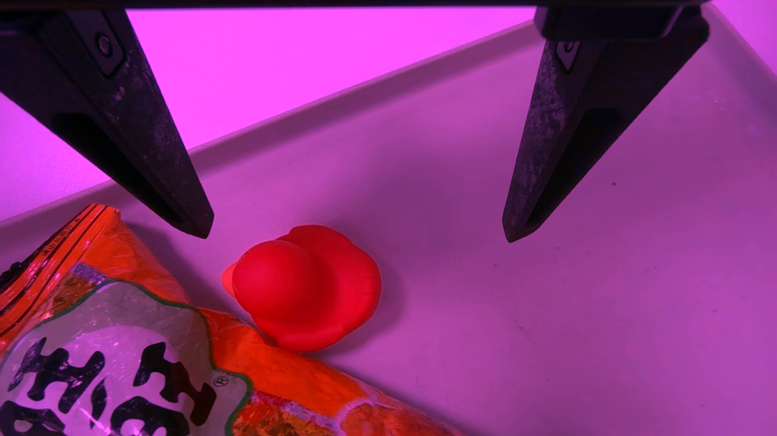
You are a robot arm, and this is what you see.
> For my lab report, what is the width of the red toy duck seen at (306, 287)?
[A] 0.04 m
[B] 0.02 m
[A]
